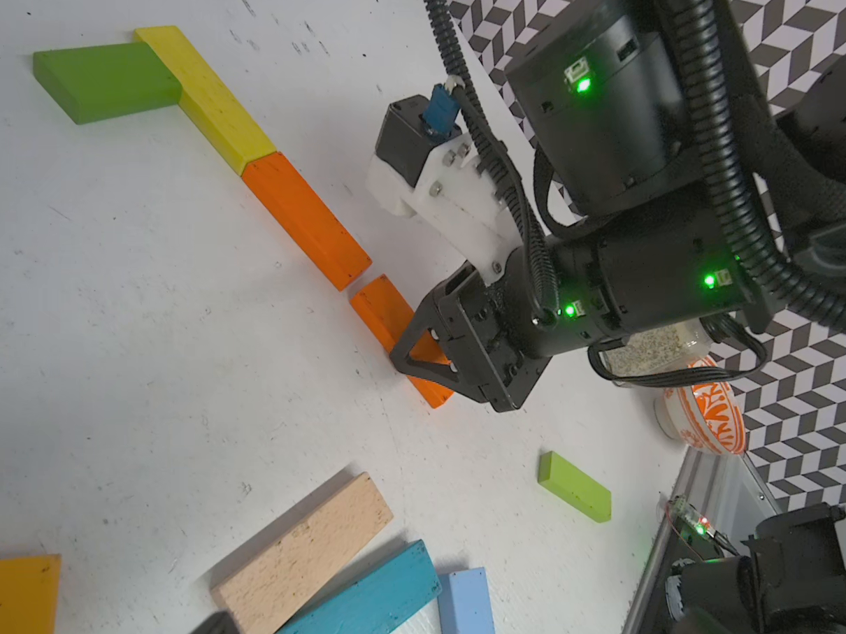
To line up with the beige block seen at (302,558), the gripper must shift left.
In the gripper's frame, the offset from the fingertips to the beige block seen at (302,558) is 62 mm left, 95 mm down and 96 mm forward.
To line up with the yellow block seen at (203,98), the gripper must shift left.
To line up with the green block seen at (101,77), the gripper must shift left.
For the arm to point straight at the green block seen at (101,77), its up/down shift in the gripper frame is 98 mm up.
